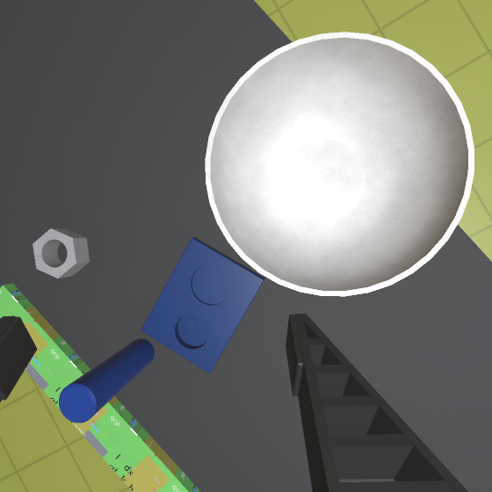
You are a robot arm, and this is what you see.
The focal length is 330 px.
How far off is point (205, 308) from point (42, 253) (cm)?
Roughly 13 cm.

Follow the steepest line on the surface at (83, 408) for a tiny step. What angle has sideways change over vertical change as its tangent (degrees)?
Roughly 90°.

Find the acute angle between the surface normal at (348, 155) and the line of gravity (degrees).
Roughly 0°.

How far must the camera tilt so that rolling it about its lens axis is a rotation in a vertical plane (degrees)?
Roughly 83°.

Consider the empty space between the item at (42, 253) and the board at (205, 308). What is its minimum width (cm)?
Roughly 6 cm.

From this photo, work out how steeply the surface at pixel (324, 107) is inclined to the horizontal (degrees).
Roughly 41°.

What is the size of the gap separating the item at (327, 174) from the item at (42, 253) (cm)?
Roughly 12 cm.

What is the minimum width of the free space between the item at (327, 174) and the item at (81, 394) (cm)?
Roughly 10 cm.

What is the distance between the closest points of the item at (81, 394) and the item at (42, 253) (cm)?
Roughly 7 cm.

